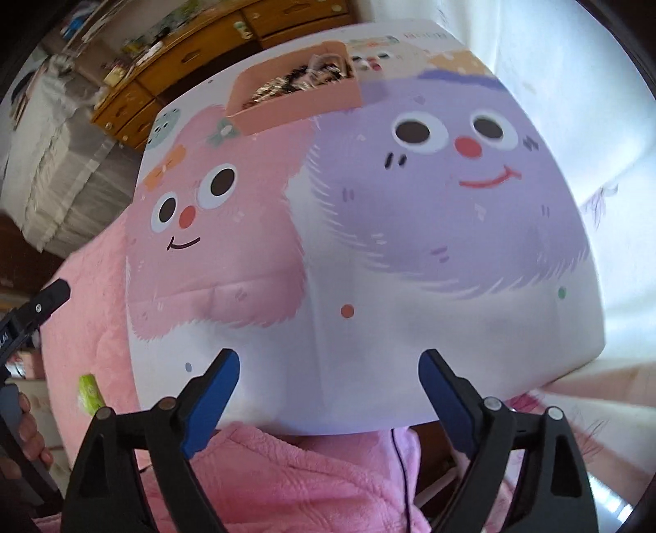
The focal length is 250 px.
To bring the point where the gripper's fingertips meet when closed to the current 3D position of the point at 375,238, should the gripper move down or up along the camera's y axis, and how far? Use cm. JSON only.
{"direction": "up", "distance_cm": 7.8}

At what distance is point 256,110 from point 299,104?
54 millimetres

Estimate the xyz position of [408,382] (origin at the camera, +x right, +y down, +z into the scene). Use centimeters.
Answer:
(7.3, 9.1, 20.8)

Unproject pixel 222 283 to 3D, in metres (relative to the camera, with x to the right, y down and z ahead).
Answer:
(-0.122, 0.001, 0.269)

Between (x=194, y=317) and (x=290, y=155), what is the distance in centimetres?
22.9

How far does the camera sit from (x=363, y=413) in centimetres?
21.4

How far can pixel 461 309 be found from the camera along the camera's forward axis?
20.5cm

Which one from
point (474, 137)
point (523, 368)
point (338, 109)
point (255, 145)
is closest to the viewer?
point (523, 368)

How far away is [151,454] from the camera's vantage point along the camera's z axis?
0.043 m

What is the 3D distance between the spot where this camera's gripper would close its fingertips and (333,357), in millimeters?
105

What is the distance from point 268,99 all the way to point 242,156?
104 millimetres

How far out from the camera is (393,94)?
9.94 inches

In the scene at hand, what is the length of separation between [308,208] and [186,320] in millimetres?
202

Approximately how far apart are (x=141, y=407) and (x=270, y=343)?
0.955 ft

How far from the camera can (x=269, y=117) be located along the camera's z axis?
267 millimetres

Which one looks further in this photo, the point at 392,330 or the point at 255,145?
the point at 255,145

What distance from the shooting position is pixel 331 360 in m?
0.228

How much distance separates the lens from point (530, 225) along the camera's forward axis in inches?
7.65

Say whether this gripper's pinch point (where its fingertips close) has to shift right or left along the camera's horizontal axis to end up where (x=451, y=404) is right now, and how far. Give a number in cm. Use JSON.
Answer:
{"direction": "right", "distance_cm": 4.4}

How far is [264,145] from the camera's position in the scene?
0.936ft

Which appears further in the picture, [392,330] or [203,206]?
[203,206]

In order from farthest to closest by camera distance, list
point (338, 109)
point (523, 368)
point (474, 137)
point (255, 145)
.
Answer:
point (255, 145)
point (338, 109)
point (474, 137)
point (523, 368)

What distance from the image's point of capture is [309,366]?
23.3cm

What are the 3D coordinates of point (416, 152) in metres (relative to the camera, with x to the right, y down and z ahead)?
(0.095, -0.141, 0.235)

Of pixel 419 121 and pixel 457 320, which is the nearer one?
pixel 457 320

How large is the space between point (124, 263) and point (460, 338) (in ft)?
2.528

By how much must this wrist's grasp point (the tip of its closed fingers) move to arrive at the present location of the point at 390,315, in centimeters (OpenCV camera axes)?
(5.5, -0.7, 9.2)
